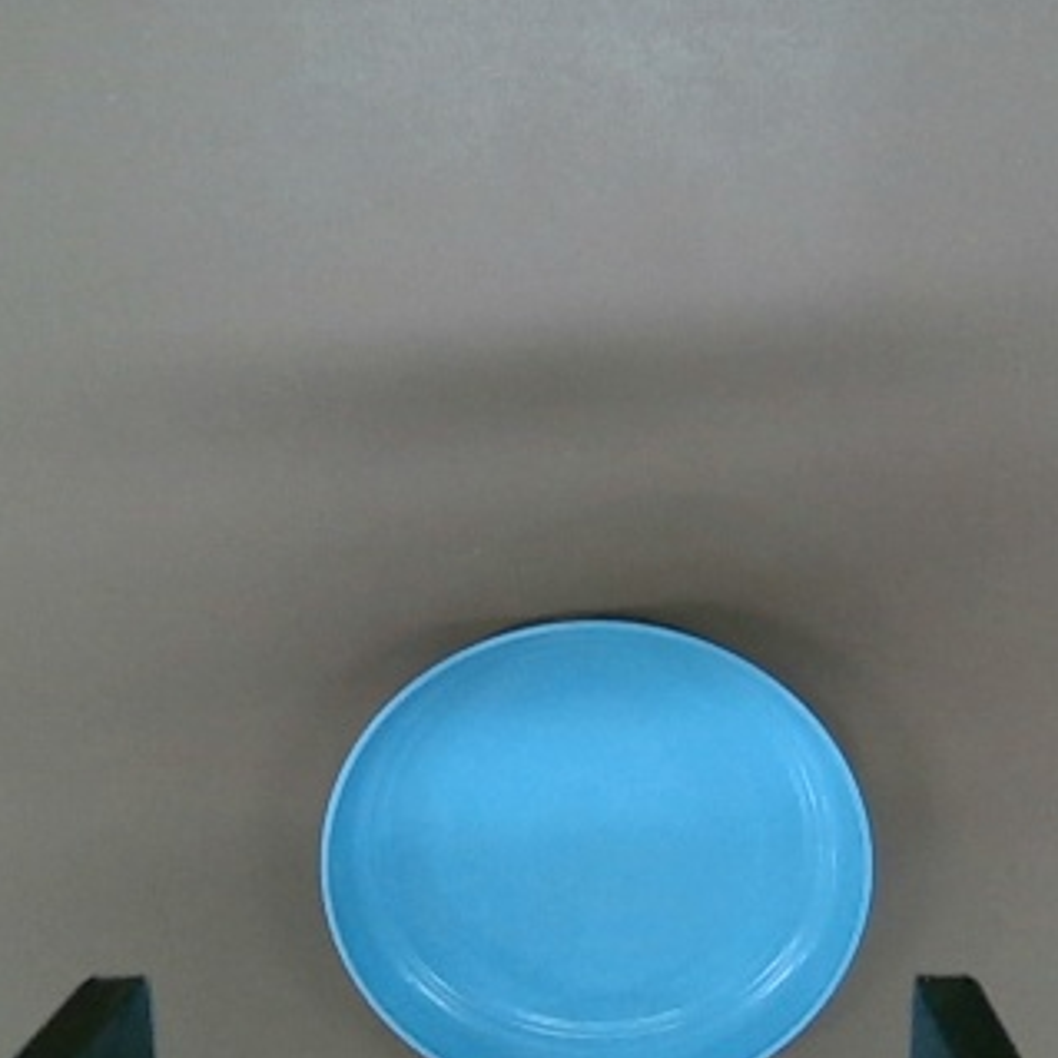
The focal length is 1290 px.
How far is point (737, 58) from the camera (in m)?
0.414
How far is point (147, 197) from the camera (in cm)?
42.5
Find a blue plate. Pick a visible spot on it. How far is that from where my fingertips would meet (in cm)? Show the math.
Where the fingertips would meet: pixel (536, 1004), depth ~ 16.4 cm
Blue plate: pixel (595, 854), depth ~ 47.9 cm
Ahead = object depth - fingertip depth = 47.9 - 16.4 = 31.5 cm
Right of the fingertips ~ 0.2 cm
Down from the fingertips ~ 6.3 cm
Straight-line distance = sqrt(ahead**2 + right**2 + down**2) = sqrt(31.5**2 + 0.2**2 + 6.3**2) = 32.1 cm
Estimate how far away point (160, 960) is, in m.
0.498
